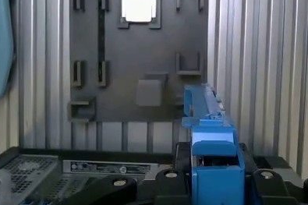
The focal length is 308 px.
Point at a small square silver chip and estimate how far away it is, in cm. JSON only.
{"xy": [138, 8], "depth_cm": 44.2}
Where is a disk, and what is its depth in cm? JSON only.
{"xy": [215, 187], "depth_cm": 10.9}
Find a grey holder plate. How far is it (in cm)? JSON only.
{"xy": [138, 94], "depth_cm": 32.8}
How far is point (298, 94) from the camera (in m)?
0.48
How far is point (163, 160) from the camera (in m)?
0.46
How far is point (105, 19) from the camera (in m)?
0.46
